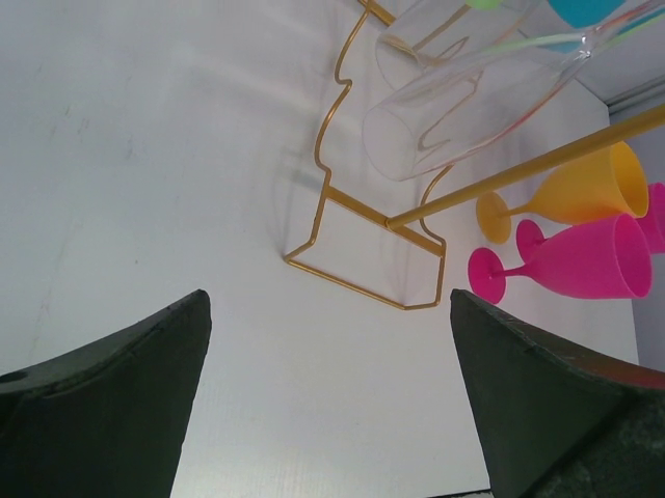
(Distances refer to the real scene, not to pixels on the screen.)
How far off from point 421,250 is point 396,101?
238 millimetres

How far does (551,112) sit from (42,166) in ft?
2.464

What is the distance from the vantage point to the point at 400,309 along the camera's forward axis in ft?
1.397

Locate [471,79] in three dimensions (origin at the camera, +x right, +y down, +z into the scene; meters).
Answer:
(0.073, -0.091, 0.215)

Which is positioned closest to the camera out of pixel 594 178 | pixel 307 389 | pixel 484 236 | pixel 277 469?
pixel 277 469

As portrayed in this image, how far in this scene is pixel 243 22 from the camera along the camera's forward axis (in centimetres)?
38.4

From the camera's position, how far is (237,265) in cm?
33.5

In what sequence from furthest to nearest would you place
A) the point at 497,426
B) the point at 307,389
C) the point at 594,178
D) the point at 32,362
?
the point at 594,178 > the point at 307,389 > the point at 32,362 > the point at 497,426

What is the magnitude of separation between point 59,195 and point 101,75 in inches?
3.96

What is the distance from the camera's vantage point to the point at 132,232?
0.969 ft

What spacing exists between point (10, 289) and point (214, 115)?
0.652 ft

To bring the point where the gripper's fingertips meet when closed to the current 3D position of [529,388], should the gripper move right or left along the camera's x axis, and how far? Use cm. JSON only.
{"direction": "right", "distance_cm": 4.6}

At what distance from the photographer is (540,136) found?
2.198 feet

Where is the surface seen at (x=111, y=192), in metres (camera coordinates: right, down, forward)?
(-0.163, -0.042, 0.292)

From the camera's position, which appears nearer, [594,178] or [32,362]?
[32,362]

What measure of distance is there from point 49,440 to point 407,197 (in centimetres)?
43.0

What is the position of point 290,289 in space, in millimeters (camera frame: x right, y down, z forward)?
(-40, 36, 358)

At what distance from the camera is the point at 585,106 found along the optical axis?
80.0cm

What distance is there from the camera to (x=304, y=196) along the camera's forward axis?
0.385 m

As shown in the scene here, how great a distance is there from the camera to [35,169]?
269 mm

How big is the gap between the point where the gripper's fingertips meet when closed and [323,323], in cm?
22.7

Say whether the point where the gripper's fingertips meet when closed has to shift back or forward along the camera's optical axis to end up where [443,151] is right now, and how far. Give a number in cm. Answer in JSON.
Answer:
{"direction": "forward", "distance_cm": 10.1}

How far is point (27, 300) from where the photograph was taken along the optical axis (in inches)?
9.98

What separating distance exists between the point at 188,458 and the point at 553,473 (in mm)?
276

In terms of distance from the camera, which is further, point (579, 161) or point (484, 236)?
point (484, 236)

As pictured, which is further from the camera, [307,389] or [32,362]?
[307,389]

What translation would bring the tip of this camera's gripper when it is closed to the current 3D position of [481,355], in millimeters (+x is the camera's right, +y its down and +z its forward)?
(45, 12, -31)
